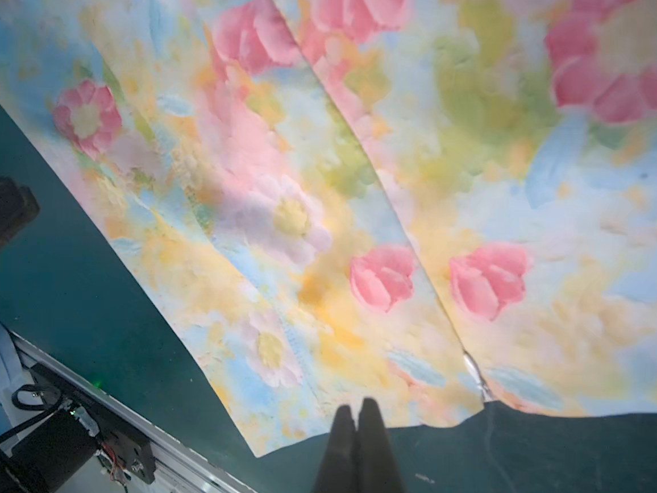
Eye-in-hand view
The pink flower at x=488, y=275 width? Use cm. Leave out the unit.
3.4

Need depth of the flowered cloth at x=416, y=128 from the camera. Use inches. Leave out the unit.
5.6

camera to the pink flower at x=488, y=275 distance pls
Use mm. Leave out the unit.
150

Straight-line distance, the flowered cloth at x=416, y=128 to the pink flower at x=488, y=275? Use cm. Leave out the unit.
6.1

